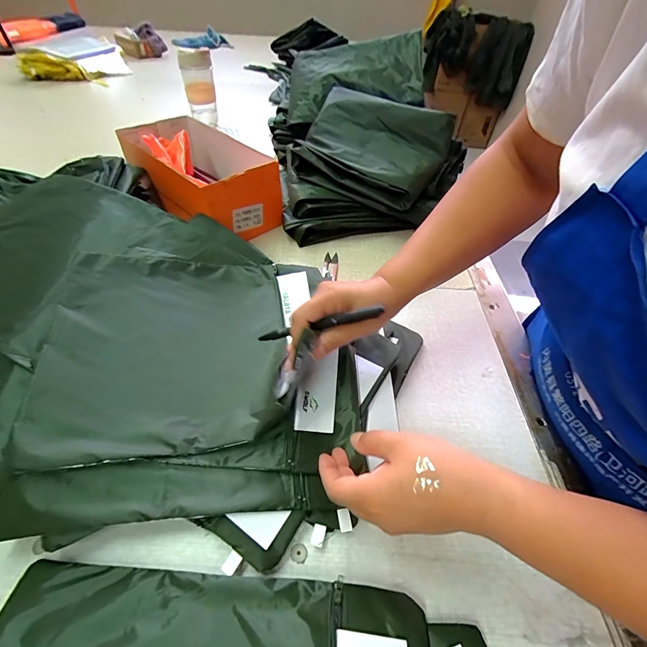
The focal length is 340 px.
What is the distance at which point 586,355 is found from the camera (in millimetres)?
201

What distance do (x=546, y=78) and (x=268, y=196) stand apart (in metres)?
0.416

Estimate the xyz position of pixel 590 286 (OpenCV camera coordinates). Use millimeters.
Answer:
(149, -21, 189)

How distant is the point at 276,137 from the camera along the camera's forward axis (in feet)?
2.464

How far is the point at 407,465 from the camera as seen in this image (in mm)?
233

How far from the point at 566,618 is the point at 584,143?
13.67 inches

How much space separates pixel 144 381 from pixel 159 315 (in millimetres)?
90

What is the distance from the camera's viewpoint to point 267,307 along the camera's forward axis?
0.444 metres

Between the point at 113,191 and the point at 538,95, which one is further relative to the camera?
the point at 113,191

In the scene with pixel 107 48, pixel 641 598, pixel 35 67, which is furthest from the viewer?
pixel 107 48

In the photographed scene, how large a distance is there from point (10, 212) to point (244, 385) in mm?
415

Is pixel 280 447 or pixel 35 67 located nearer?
pixel 280 447

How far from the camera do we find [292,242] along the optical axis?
61.2 cm

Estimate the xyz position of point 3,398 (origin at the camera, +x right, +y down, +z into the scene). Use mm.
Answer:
(-312, 73, 330)

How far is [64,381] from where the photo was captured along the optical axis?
32.9 cm

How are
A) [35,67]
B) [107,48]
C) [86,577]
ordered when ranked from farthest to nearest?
[107,48], [35,67], [86,577]

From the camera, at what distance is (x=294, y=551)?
29.0cm

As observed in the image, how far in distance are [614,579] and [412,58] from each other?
850 millimetres

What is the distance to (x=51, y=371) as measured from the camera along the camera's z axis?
1.083 ft

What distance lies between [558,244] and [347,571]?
0.958ft

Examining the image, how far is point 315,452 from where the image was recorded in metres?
0.319

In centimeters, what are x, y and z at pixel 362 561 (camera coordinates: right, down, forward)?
(3.3, 20.1, 28.6)
